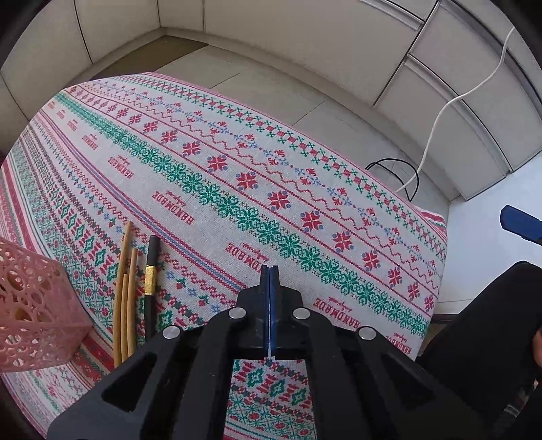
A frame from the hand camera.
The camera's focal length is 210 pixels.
Estimate the camera's range to point (307, 175).
[a] 31 centimetres
[b] 56 centimetres
[c] 17 centimetres
[d] 104 centimetres
c
Tell me the distance between the camera and point (182, 259).
[a] 24 centimetres
[b] 45 centimetres
[c] 13 centimetres
c
Which of the two, point (266, 171) or point (429, 201), is further from the camera?
[a] point (266, 171)
[b] point (429, 201)
b
I need to know which is nearer the camera, point (322, 335) or point (305, 144).
[a] point (322, 335)
[b] point (305, 144)
a
How much distance separates the camera from point (185, 342)?
[a] 4 centimetres
[b] 12 centimetres
[c] 7 centimetres
c
How distant is point (307, 175) from point (266, 171)?
[a] 3 centimetres
[b] 2 centimetres
[c] 6 centimetres
[d] 1 centimetre
a
